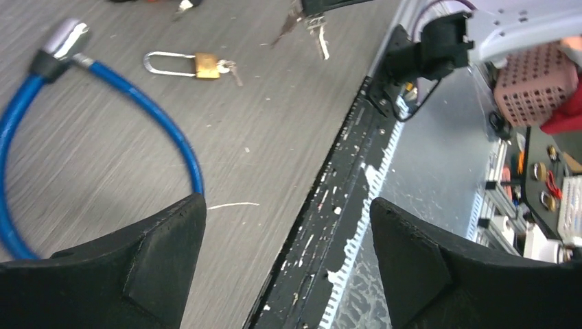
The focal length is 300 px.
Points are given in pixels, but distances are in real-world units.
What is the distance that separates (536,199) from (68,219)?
1365mm

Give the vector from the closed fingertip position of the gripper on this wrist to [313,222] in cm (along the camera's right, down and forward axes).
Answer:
(3.6, 6.5, 29.0)

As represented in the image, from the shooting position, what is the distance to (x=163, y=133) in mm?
324

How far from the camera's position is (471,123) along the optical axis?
0.77 metres

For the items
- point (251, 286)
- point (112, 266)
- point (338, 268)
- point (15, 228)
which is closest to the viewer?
point (112, 266)

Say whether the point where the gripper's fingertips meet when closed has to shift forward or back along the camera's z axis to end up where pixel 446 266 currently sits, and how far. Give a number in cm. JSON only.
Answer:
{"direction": "back", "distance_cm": 7.4}

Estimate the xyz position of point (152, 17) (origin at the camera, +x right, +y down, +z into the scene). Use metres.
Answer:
(-0.153, -0.165, 0.326)

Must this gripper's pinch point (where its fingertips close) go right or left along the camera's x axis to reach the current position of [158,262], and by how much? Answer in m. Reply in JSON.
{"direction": "left", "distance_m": 0.040}

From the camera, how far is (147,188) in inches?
12.26

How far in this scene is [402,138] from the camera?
1.913 ft

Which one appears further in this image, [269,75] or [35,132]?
[269,75]

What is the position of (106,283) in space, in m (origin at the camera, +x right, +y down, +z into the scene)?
(-0.043, 0.027, 0.069)

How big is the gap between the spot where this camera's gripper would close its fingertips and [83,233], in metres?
0.24

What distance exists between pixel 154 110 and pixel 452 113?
0.67 metres

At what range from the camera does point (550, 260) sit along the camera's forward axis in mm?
821

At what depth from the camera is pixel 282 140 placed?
0.42 m

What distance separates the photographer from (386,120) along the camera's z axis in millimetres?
554

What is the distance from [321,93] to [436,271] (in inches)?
16.24

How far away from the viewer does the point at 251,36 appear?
398 millimetres

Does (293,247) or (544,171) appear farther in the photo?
(544,171)

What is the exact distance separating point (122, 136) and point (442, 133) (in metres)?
0.64

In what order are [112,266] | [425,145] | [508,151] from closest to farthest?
[112,266], [425,145], [508,151]

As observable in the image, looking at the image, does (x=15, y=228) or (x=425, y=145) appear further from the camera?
(x=425, y=145)

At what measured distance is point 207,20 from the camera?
36.3 centimetres

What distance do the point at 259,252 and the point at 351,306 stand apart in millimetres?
194

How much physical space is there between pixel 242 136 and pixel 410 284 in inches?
12.24

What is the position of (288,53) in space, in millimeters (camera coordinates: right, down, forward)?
(-3, -165, 433)
